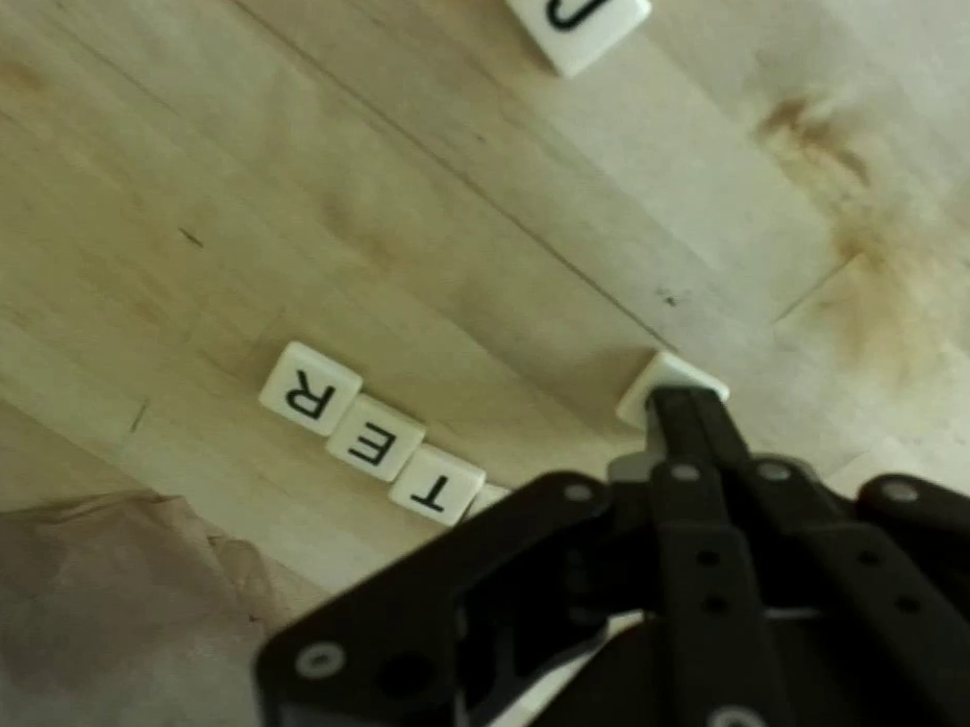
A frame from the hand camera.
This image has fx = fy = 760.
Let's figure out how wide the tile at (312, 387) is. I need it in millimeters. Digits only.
19
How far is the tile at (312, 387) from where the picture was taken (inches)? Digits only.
6.9
